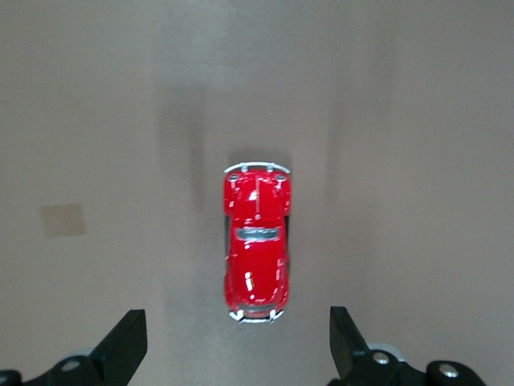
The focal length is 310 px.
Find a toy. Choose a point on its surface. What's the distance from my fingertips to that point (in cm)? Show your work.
Where the fingertips would meet: pixel (239, 314), depth: about 16.4 cm
Toy: pixel (255, 244), depth: about 19.5 cm
Ahead = object depth - fingertip depth = 19.5 - 16.4 = 3.1 cm
Right of the fingertips: about 0.8 cm
Down from the fingertips: about -3.3 cm
Straight-line distance = sqrt(ahead^2 + right^2 + down^2) = sqrt(3.1^2 + 0.8^2 + (-3.3)^2) = 4.6 cm
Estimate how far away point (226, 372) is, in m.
0.247
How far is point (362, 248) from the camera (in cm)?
23.3
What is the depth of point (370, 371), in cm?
9.7
